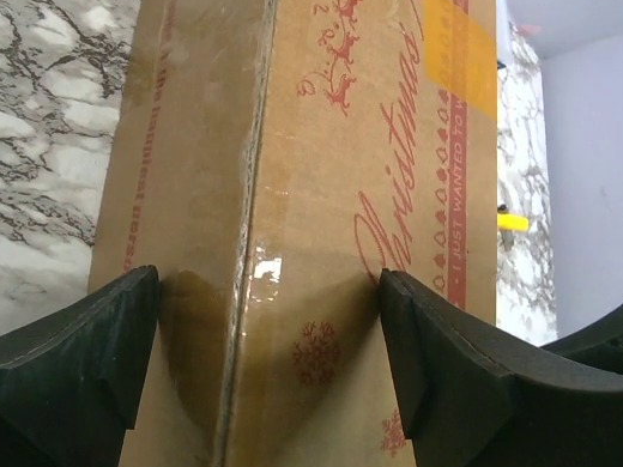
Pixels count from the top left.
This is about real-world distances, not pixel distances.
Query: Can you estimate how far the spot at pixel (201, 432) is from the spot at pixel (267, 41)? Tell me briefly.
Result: Looks like 103 millimeters.
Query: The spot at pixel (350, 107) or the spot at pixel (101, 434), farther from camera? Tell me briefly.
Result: The spot at pixel (350, 107) is more distant.
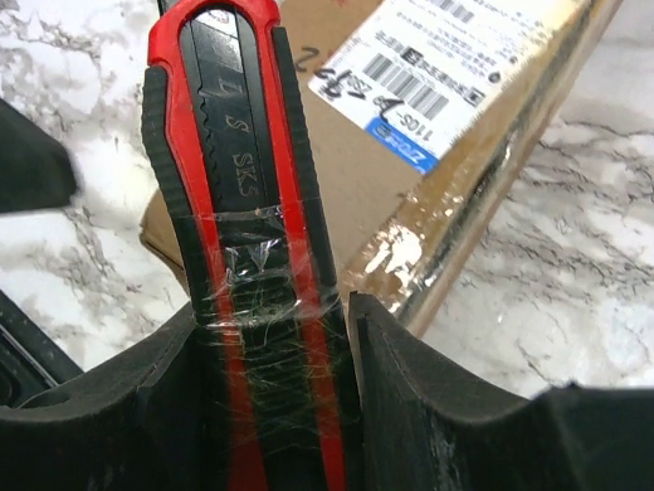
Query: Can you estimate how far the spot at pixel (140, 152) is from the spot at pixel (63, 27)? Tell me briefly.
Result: Looks like 189 millimeters.
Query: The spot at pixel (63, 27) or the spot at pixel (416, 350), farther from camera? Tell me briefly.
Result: The spot at pixel (63, 27) is more distant.
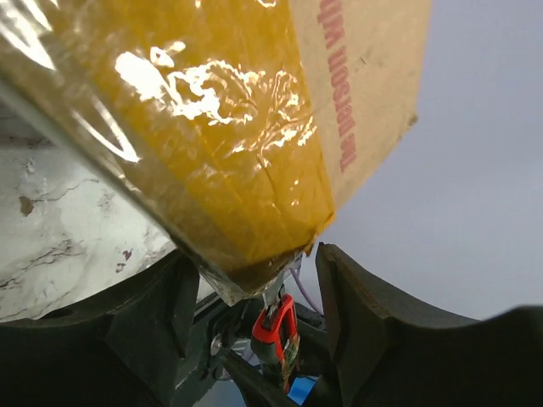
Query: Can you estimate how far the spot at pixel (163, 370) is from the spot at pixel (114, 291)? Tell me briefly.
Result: Looks like 29 millimeters.
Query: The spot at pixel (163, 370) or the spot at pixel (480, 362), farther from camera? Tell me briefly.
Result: The spot at pixel (163, 370) is more distant.
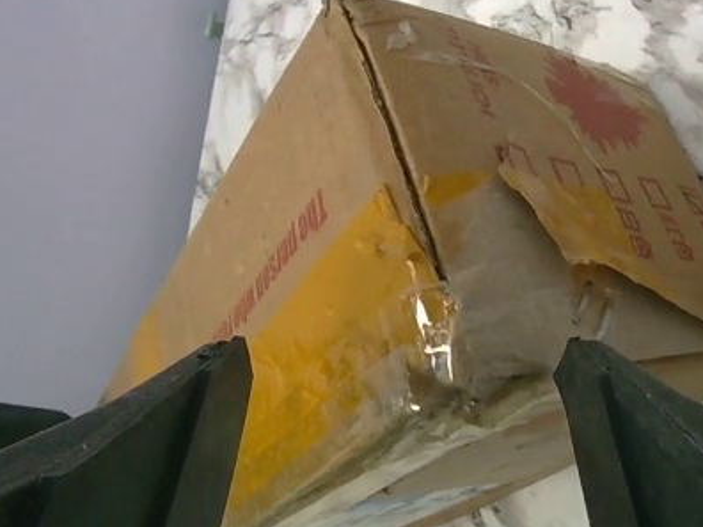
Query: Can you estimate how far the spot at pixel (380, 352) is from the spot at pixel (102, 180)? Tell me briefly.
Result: Looks like 651 millimeters.
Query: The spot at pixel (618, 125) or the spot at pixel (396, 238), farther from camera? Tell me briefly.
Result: The spot at pixel (618, 125) is more distant.
